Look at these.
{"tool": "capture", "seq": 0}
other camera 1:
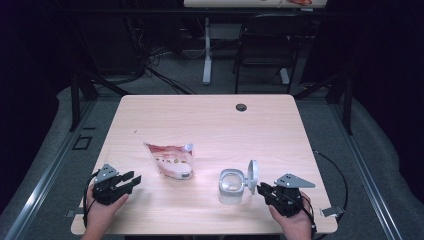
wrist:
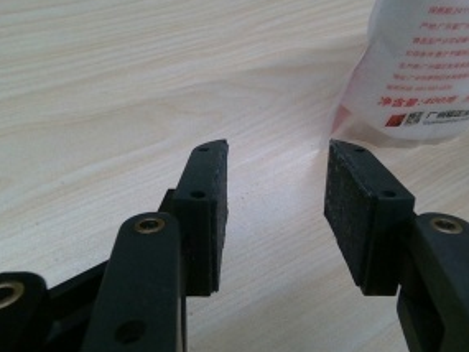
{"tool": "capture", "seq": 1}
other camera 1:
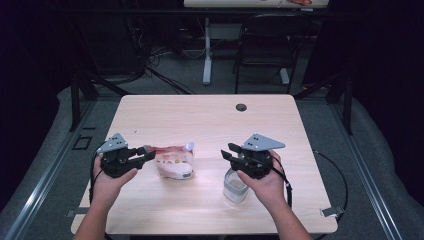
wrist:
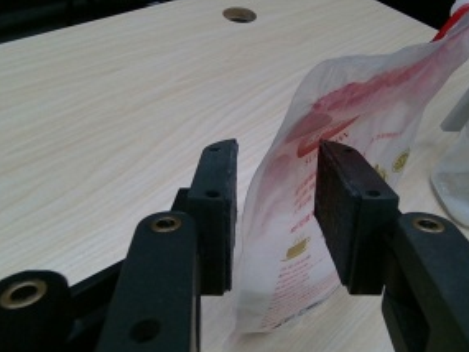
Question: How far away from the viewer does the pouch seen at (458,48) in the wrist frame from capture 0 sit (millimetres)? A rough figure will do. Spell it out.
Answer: one hundred thirty-one millimetres

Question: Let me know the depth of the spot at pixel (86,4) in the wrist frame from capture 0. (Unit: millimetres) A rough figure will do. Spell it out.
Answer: two hundred forty-one millimetres

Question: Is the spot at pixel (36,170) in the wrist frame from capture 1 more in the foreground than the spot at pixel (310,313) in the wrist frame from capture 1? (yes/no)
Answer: no

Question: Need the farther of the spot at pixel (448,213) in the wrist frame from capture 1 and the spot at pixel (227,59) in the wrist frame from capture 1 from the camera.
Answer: the spot at pixel (227,59) in the wrist frame from capture 1

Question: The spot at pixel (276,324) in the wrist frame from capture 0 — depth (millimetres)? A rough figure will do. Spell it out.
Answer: one hundred thirty-six millimetres

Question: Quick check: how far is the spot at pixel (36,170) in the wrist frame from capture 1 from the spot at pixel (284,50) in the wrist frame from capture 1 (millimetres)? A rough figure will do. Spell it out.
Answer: three hundred twenty millimetres

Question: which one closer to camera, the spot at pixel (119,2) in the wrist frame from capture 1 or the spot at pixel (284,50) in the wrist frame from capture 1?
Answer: the spot at pixel (284,50) in the wrist frame from capture 1

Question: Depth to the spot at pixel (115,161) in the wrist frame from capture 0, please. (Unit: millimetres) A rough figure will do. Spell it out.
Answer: one hundred seventy-three millimetres

